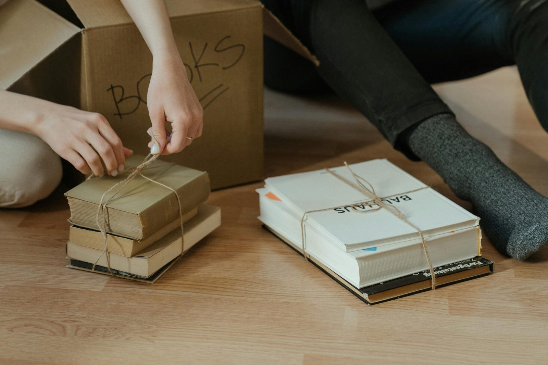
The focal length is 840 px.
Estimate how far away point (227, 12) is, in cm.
128.9
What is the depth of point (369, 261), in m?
1.07
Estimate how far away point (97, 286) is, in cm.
112.0
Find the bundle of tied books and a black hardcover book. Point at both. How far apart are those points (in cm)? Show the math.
Bundle of tied books: pixel (375, 228), depth ≈ 110.7 cm
Black hardcover book: pixel (407, 280), depth ≈ 109.6 cm
Difference across the image ≈ 7.9 cm
Depth difference = 110.7 - 109.6 = 1.1 cm
Total distance = √(difference across the image² + depth difference²) = √(7.9² + 1.1²) = 8.0 cm
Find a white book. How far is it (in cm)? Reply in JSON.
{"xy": [370, 257], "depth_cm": 106.9}
